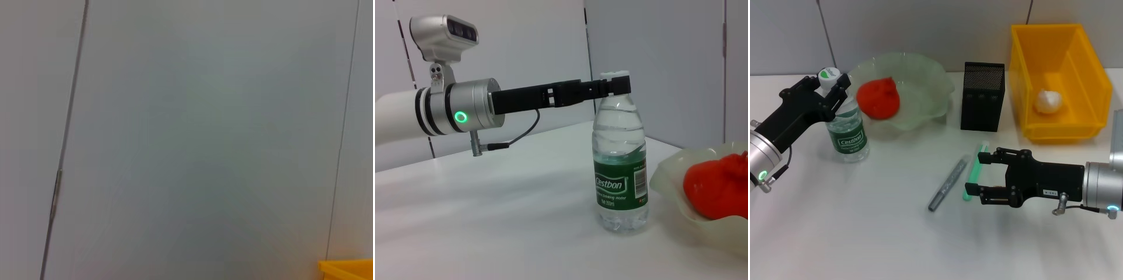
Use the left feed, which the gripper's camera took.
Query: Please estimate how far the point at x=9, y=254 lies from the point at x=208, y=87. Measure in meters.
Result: About 0.28m.
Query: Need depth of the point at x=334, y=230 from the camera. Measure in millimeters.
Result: About 539mm.
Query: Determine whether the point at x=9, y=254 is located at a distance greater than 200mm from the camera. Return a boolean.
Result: True
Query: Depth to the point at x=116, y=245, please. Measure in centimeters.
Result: About 39cm.
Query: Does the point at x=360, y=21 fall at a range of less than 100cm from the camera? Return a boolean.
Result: True
